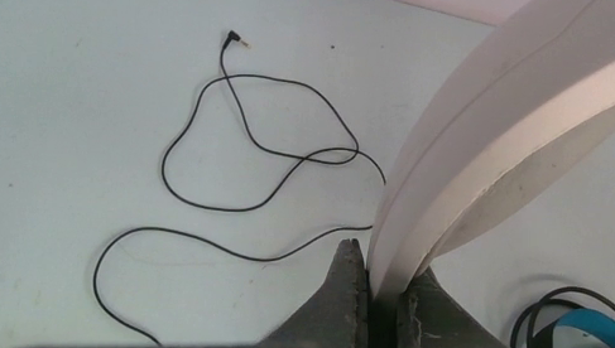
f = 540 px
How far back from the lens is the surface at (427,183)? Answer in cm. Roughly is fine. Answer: approximately 9 cm
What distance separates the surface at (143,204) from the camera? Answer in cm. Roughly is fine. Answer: approximately 54 cm
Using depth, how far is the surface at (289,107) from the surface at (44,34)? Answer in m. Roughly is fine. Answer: approximately 0.25 m
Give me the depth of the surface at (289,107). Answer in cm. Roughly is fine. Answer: approximately 62 cm
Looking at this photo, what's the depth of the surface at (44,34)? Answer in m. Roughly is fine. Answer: approximately 0.59 m
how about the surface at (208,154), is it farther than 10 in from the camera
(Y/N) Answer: Y
